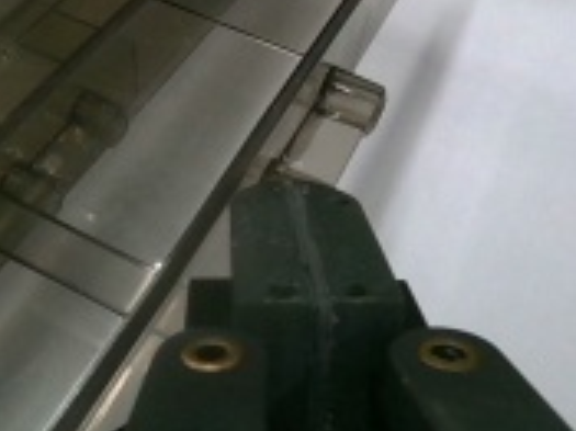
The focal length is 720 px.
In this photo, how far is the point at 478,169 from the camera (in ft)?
0.63

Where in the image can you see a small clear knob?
(340, 103)

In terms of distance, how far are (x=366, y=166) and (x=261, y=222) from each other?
93mm

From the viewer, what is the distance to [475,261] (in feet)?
0.57

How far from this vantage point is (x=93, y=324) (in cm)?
14.9

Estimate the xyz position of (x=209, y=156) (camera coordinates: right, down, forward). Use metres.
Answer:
(-0.020, -0.015, 0.181)

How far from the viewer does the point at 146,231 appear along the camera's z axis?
0.17 m

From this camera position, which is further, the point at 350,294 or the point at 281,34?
the point at 281,34

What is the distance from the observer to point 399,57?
214 millimetres

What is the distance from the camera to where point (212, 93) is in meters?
0.19

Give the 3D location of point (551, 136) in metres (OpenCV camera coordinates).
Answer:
(0.072, -0.022, 0.203)

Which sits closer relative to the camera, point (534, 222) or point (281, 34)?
point (534, 222)

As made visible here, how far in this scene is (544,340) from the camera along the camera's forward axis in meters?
0.16

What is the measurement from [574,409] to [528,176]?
63mm

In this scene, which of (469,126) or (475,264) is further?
(469,126)

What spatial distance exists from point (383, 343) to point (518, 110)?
14.5 cm

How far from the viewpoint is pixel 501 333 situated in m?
0.16

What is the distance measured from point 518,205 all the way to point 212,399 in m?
0.14
